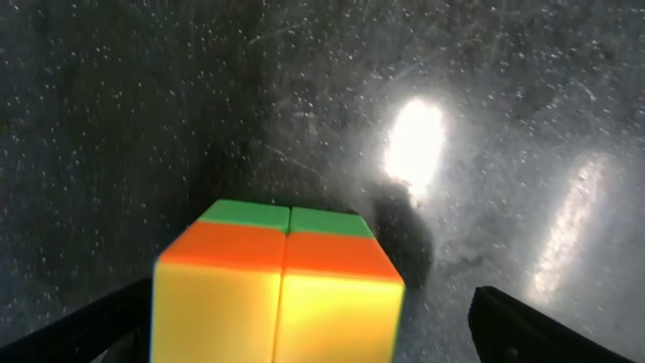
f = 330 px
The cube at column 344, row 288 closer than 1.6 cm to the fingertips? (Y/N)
N.
